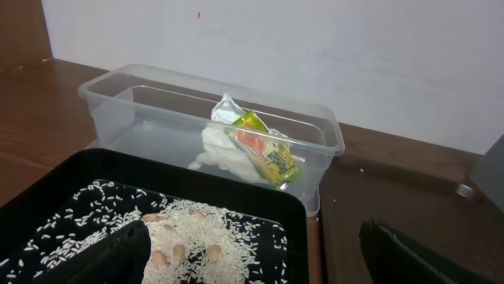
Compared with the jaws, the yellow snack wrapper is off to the right.
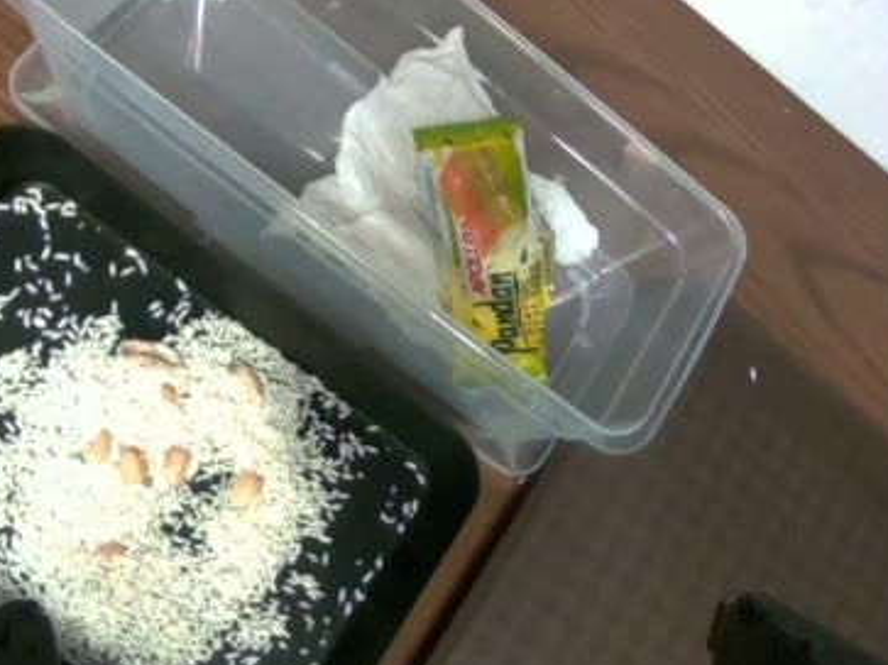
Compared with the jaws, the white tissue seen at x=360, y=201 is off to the left.
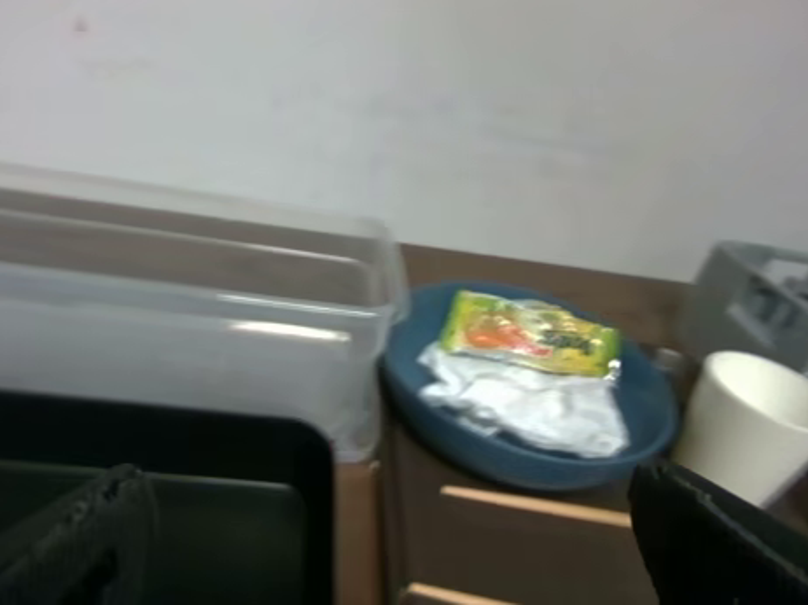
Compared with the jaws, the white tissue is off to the right.
